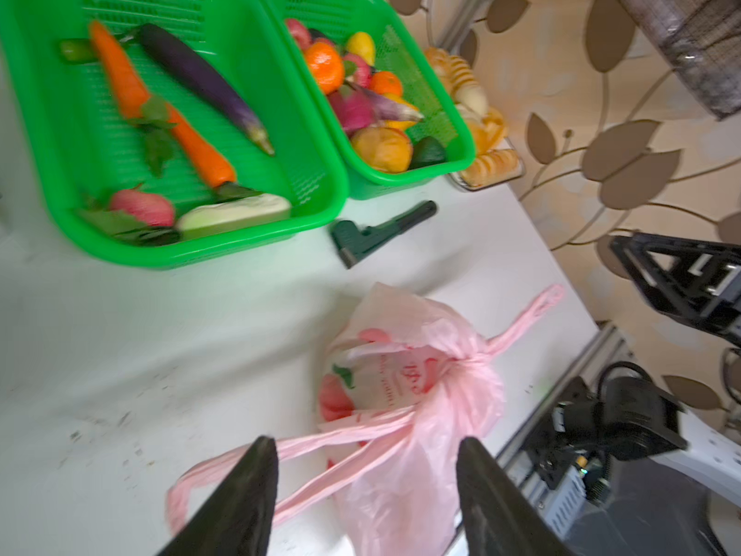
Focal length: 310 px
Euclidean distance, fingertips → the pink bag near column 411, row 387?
0.184 metres
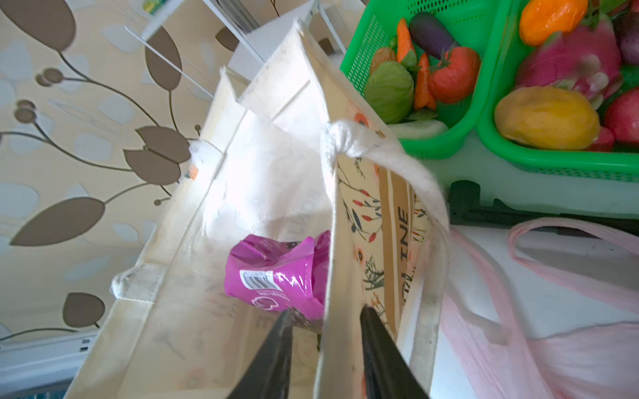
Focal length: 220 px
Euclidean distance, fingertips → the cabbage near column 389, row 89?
0.351 metres
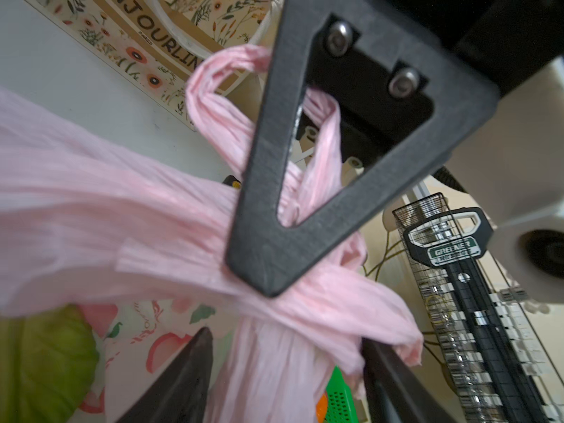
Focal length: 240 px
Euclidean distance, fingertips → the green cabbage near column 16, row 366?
0.190 metres
